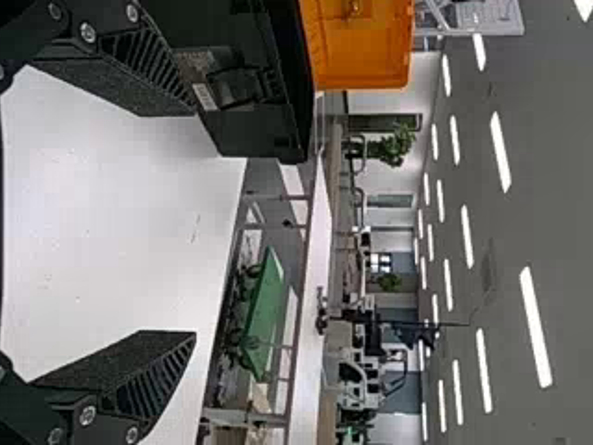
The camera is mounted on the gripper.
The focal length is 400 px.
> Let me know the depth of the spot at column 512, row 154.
4.960 meters
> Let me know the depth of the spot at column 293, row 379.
1.343 meters
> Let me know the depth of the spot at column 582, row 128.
3.183 meters
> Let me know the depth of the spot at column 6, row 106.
0.316 meters
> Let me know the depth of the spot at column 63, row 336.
0.369 meters
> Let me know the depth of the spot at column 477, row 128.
6.650 meters
